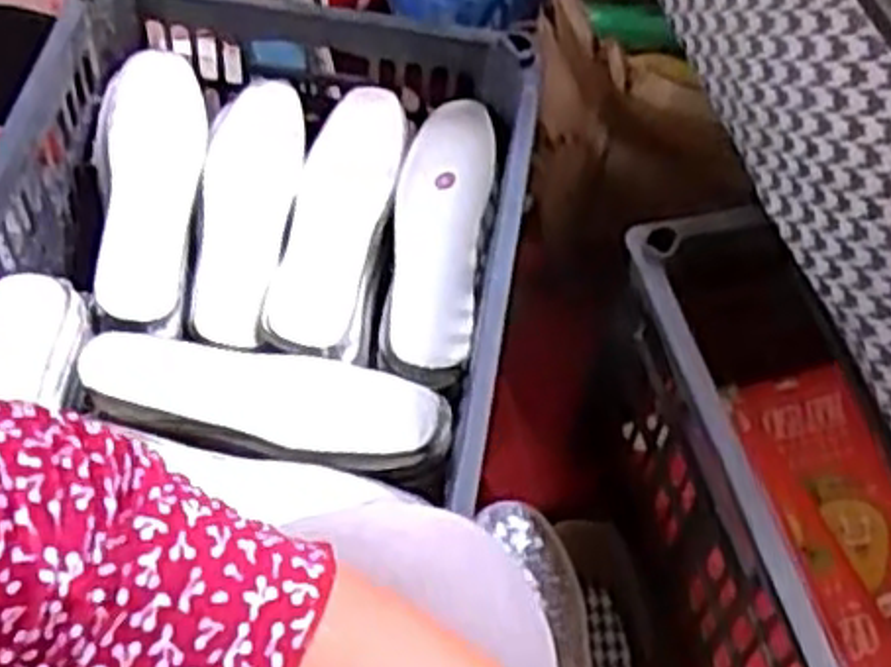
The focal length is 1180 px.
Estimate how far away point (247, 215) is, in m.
0.828
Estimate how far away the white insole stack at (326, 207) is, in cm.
84.9
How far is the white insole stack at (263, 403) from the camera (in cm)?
76.1
